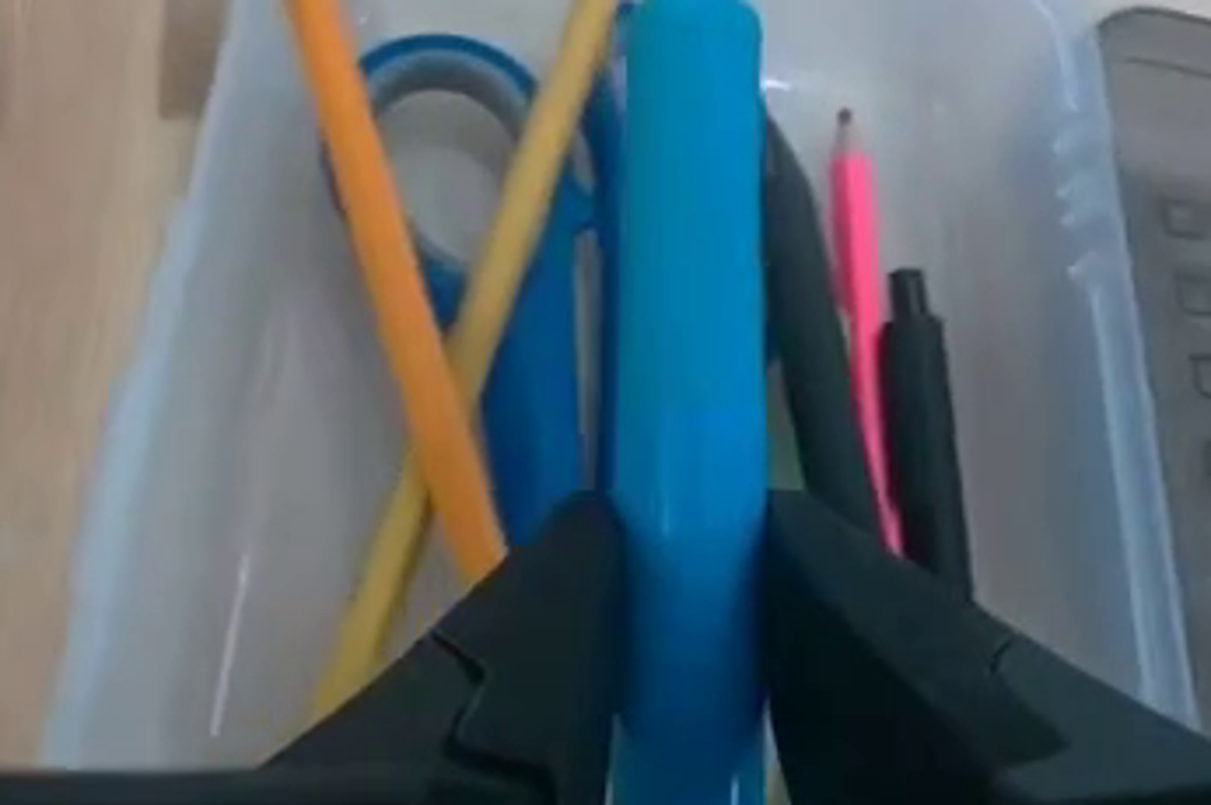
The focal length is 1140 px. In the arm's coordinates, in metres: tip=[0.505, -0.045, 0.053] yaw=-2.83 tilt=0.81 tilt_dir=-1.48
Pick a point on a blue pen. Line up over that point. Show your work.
Blue pen: at (684, 372)
Going straight down, the gripper lands at: (688, 538)
Error right in the picture ≈ -0.004 m
Error up in the picture ≈ 0.011 m
Picture right, in the arm's axes = (cos(yaw), sin(yaw)) = (cos(-2.83), sin(-2.83)) = (-0.952, -0.307)
Picture up, in the arm's axes = (-sin(yaw), cos(yaw)) = (0.307, -0.952)
Move = error right × picture right + error up × picture up = -0.004 × (-0.952, -0.307) + 0.011 × (0.307, -0.952) = (0.007, -0.009) m
Goal = tip + move = (0.505, -0.045) + (0.007, -0.009) = (0.512, -0.054) m
Distance to move = √(0.007² + (-0.009)²) = 0.011 m
Lined up before the move (within 0.02 m)? 0.011 < 0.02, so yes
